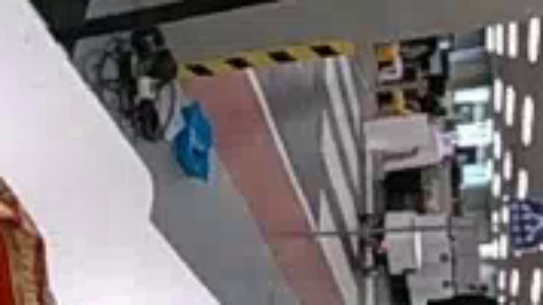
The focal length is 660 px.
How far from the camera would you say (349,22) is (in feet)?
8.79

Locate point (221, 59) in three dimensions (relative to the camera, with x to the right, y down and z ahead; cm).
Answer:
(-22.2, -39.5, 287.6)

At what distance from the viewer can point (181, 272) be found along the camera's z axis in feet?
3.60

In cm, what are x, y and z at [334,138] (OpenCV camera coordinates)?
(65.1, -13.5, 728.6)

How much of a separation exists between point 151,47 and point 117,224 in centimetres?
196.2

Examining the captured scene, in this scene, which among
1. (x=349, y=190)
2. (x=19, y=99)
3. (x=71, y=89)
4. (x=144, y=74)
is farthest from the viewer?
(x=349, y=190)

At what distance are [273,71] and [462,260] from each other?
7154mm

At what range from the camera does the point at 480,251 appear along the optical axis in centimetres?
1089.6

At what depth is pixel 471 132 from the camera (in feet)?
35.09

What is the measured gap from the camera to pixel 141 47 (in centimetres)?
263.9

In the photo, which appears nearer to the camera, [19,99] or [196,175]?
[19,99]

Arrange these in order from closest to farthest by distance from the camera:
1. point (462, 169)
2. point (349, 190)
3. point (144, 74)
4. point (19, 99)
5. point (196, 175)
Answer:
point (19, 99) → point (144, 74) → point (196, 175) → point (349, 190) → point (462, 169)

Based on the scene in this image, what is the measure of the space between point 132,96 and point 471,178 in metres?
8.98

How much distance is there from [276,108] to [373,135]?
17.408 ft

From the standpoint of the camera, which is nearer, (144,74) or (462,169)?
(144,74)

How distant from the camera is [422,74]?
34.783ft

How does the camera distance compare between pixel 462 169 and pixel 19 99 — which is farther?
pixel 462 169

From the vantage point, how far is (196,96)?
3441 mm

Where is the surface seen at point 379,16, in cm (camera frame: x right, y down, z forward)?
(40.5, -51.5, 265.3)

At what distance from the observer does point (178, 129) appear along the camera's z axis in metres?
2.92

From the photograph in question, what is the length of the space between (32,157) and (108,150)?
0.16 metres

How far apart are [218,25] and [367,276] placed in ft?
21.36

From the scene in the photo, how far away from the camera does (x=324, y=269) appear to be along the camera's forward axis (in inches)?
240.45
